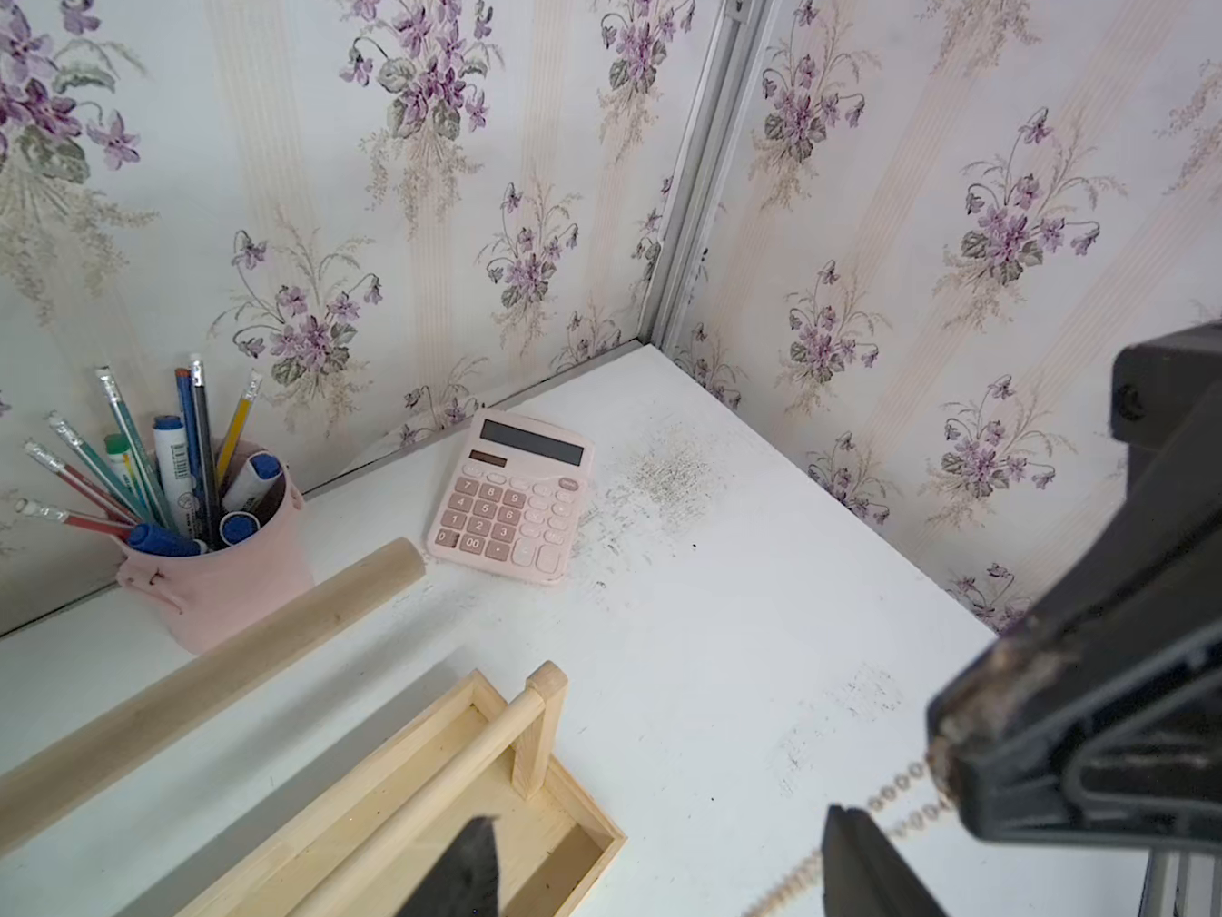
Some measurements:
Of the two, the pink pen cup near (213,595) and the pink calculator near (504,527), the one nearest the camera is the pink pen cup.
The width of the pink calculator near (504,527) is 0.119 m.
